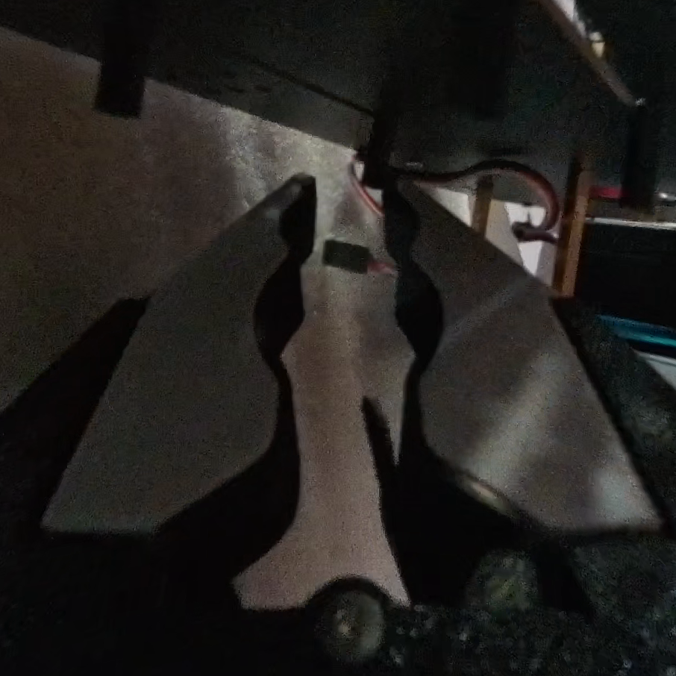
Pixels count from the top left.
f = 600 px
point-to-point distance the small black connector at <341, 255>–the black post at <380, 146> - 2.1 in
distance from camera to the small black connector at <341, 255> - 6.5 in
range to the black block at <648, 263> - 7.3 in
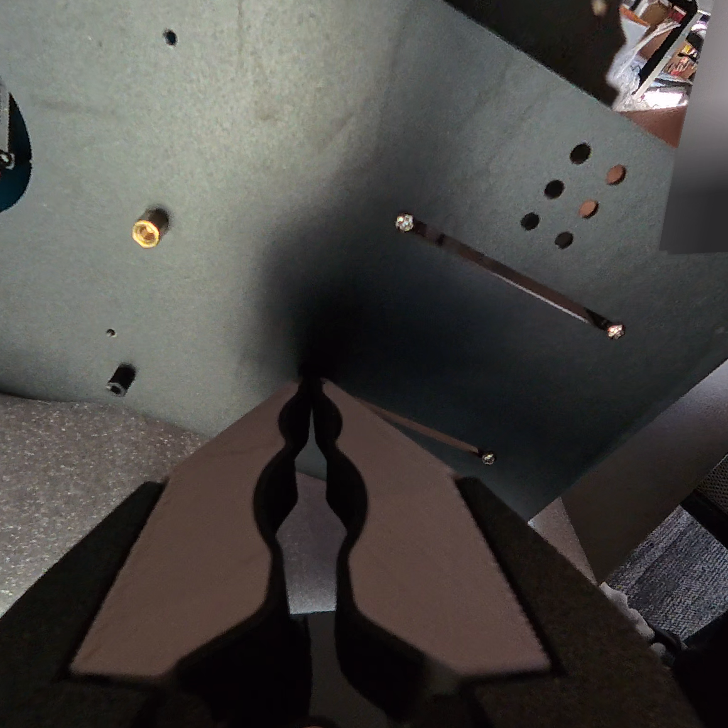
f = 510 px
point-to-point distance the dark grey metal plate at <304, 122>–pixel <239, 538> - 3.2 in
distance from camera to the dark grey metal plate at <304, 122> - 4.2 in
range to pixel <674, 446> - 11.9 in
